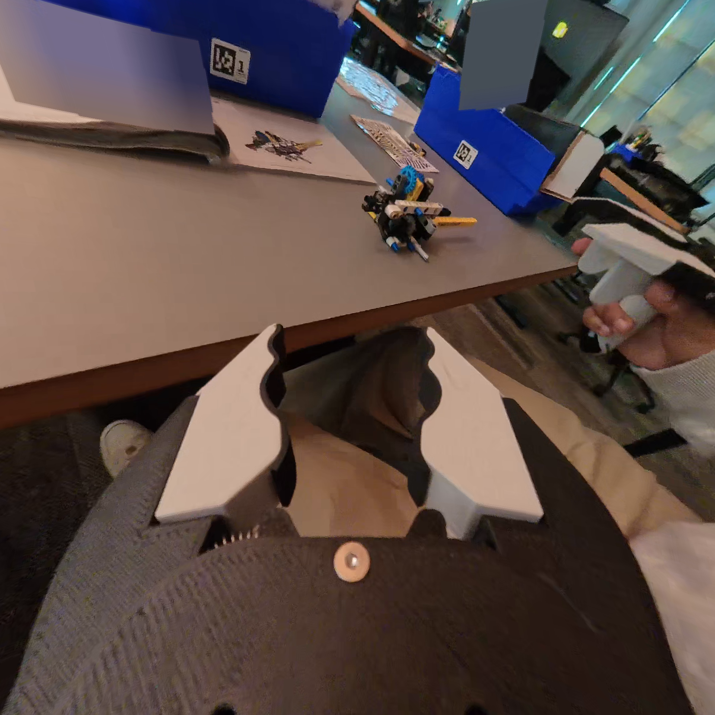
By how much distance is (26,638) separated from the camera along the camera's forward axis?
0.499 meters

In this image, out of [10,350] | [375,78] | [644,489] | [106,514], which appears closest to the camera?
[106,514]

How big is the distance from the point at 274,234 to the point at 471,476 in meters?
0.226

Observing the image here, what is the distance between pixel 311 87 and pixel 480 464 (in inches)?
19.27

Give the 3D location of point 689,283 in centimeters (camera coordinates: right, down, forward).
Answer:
(24.2, -5.4, 21.9)

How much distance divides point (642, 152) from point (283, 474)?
292.5 centimetres

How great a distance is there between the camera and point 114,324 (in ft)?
0.471

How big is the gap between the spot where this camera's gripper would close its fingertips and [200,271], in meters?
0.108

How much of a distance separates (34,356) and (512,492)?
0.177 metres

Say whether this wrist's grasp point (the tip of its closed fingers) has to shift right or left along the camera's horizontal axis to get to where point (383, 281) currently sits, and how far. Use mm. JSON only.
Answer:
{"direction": "right", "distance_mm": 23}

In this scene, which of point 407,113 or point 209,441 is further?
point 407,113

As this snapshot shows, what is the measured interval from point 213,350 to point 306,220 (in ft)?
0.516

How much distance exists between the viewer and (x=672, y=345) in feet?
0.888

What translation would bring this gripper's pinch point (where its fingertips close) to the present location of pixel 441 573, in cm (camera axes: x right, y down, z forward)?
(1.4, 5.0, -10.4)

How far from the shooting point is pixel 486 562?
0.165ft

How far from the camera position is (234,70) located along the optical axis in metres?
0.329

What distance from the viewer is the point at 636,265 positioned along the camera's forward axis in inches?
9.20

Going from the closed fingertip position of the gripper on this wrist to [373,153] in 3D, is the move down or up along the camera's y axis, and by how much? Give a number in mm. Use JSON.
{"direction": "up", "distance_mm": 281}

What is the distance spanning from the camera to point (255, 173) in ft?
0.893

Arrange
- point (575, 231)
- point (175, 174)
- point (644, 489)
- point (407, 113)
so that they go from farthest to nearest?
1. point (575, 231)
2. point (407, 113)
3. point (644, 489)
4. point (175, 174)

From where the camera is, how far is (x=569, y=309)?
8.092 ft

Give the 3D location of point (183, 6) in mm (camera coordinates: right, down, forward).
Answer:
(-157, -316, 270)

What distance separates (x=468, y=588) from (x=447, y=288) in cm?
28.3

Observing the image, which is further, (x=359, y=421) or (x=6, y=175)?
(x=359, y=421)

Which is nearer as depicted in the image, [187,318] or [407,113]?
[187,318]

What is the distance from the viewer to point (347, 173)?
1.153 feet

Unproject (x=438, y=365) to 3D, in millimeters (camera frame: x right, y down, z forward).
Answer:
(29, 3, 105)
